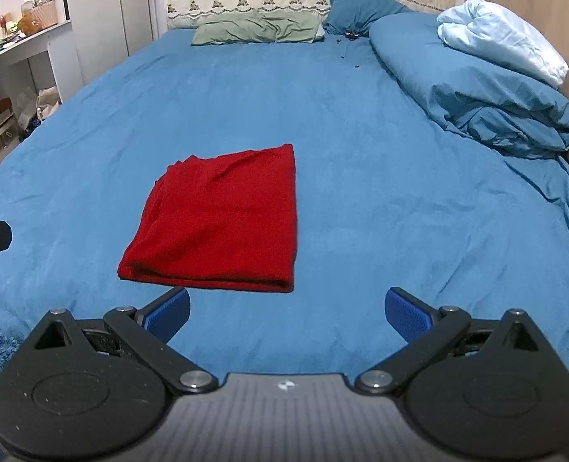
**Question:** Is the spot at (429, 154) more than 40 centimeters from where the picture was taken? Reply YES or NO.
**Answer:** YES.

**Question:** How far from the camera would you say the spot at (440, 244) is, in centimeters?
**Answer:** Around 41.8 centimeters.

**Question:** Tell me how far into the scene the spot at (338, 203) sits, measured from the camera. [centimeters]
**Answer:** Around 47.7 centimeters.

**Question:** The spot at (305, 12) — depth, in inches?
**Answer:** Around 50.6 inches.

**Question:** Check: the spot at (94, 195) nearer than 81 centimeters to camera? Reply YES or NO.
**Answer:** YES.

